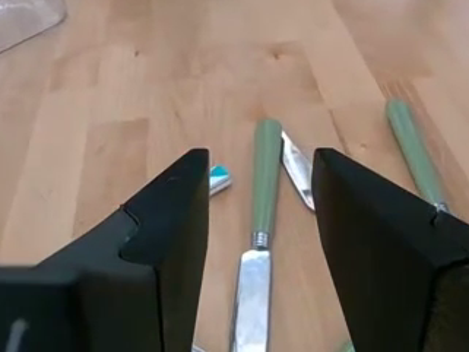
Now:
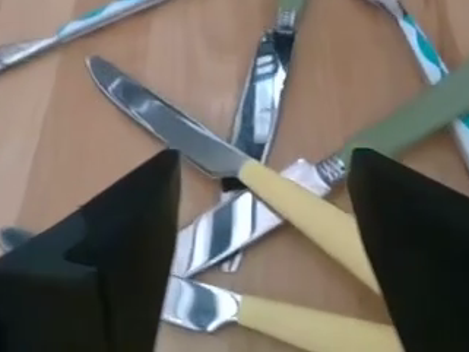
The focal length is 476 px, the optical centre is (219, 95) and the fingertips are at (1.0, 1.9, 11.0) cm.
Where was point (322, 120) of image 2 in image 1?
[306, 330]
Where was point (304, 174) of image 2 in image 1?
out of view
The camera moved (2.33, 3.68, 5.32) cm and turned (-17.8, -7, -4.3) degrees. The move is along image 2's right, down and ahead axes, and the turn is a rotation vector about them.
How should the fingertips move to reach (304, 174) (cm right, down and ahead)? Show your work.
Match in image 1: out of view, so can't triangulate
Depth ≈ 18.7 cm
Right of the camera = (x - centre x) * depth / focal length = (304 - 219) * 18.7 / 476 = 3.3 cm
Down from the camera = (y - centre y) * depth / focal length = (174 - 95) * 18.7 / 476 = 3.1 cm
Offset = (right, down, depth) - fingertips = (3.3, 3.1, 18.7) - (1.0, 1.9, 11.0) = (2.3, 1.2, 7.7) cm
Between the fingers? no
